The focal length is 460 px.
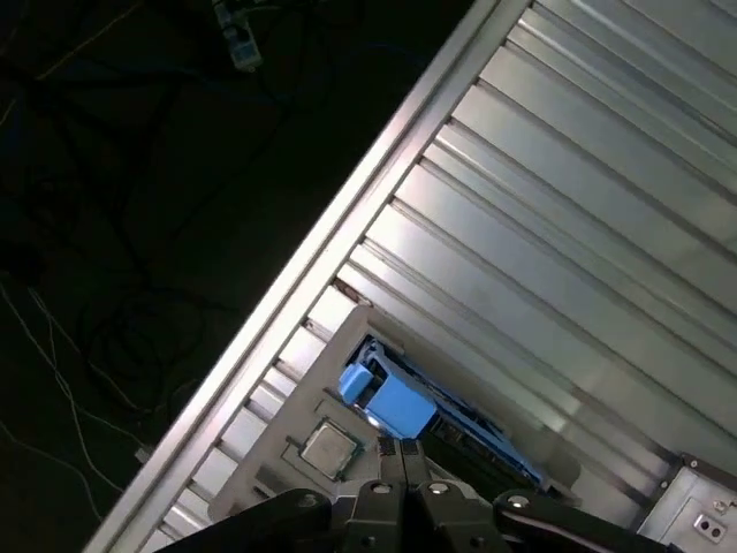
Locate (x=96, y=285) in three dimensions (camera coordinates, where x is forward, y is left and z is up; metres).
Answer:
(1.213, 0.732, -0.007)

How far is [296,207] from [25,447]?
3.223ft

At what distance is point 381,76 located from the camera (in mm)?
1217

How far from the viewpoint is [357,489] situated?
114mm

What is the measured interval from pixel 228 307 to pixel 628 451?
3.375 feet

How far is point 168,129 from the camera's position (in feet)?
3.973

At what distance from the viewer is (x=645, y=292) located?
1.183 feet

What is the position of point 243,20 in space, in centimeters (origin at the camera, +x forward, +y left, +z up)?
(119.5, 33.1, 69.5)

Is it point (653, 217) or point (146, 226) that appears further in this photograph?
point (146, 226)

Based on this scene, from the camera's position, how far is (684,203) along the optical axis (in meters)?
0.362

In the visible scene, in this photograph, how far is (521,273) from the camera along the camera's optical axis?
363mm

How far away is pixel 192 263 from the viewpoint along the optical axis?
3.966ft

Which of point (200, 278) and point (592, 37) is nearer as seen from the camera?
point (592, 37)

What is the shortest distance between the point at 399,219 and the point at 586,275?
0.157 meters

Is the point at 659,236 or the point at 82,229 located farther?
the point at 82,229

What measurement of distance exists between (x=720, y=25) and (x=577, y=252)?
219 mm

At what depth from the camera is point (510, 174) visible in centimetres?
36.6

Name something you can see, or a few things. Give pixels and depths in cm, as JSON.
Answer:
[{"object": "square chip", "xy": [329, 447], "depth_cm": 34.1}, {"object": "disk", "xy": [397, 402], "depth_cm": 20.3}, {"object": "grey holder", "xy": [288, 461], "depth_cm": 34.5}]
